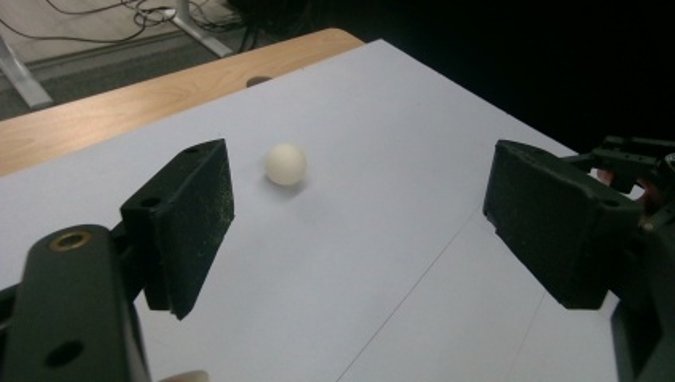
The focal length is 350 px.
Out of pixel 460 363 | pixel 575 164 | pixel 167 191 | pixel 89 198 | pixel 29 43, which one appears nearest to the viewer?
pixel 167 191

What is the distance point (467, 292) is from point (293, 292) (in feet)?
0.49

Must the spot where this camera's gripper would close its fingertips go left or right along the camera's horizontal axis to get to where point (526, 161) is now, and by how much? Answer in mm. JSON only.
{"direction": "right", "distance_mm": 45}

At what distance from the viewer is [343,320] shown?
0.849 feet

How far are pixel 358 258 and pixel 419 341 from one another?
80 mm

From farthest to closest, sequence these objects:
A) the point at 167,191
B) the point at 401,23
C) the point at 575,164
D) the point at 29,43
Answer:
the point at 29,43, the point at 401,23, the point at 575,164, the point at 167,191

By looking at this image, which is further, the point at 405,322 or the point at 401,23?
the point at 401,23

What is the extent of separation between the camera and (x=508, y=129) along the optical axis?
49.9cm

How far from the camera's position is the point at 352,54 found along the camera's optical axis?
550 mm

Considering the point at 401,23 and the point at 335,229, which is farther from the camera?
the point at 401,23

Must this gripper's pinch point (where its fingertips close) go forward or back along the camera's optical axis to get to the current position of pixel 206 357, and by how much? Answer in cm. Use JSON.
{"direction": "forward", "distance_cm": 11.6}

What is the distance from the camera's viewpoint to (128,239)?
7.2cm

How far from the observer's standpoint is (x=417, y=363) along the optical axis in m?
0.25

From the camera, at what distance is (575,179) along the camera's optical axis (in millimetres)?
78

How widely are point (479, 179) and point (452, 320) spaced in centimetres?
19.2

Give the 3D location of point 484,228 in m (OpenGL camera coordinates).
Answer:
(0.152, -0.039, -0.356)

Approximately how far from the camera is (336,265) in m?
0.29

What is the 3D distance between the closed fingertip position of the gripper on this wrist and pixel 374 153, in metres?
0.29

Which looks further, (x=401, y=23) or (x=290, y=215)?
(x=401, y=23)

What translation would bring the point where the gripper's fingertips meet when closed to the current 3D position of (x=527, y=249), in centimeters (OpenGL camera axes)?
(4.5, -2.0, 1.8)

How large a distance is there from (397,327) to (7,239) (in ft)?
0.96

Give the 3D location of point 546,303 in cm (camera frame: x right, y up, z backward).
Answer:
(18.9, -10.1, -30.9)

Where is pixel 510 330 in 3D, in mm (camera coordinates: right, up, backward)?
(143, -115, -283)

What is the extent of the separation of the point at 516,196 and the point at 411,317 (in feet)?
0.67

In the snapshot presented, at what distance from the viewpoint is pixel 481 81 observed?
1110mm

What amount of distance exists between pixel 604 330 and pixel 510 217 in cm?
30.1

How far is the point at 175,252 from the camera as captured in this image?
74mm
